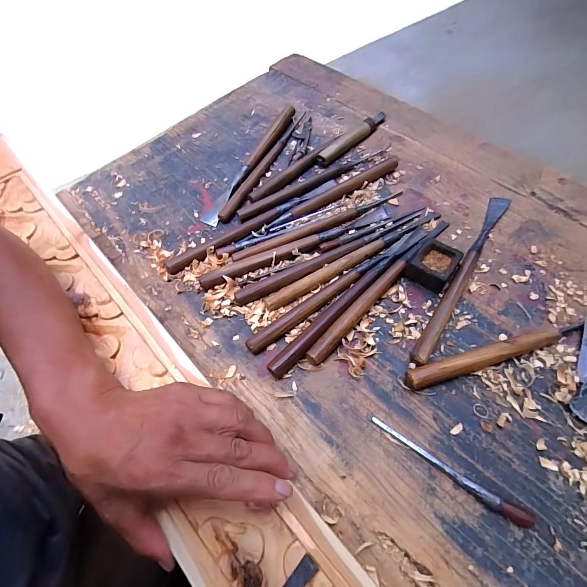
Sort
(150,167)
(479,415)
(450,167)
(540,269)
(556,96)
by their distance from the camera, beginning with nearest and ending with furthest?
1. (479,415)
2. (540,269)
3. (450,167)
4. (150,167)
5. (556,96)

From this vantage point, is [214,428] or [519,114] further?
[519,114]

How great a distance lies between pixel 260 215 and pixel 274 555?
0.356 meters

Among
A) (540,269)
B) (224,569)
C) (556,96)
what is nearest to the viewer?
(224,569)

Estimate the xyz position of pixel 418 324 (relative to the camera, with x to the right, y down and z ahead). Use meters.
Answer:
(0.136, 0.034, 0.367)

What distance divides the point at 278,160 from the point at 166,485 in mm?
441

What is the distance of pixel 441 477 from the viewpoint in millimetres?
293

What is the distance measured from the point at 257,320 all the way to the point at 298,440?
132mm

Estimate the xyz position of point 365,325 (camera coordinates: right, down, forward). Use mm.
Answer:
(79, 35, 369)

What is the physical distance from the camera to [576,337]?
34.7cm

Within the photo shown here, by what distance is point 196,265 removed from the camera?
41.6 centimetres

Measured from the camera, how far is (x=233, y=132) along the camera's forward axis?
0.561 meters

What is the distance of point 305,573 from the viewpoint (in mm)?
234

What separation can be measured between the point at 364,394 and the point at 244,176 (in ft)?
1.115

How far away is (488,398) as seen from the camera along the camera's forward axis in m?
0.325

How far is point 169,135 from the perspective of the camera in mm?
572

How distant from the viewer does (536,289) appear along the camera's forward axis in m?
0.380

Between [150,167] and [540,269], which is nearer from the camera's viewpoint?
[540,269]

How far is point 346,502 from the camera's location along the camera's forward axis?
288 millimetres

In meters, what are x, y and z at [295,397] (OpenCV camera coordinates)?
(0.002, 0.103, 0.333)

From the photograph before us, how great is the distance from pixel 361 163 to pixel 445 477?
1.337 ft

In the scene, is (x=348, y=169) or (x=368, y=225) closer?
(x=368, y=225)

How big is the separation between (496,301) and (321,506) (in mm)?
278
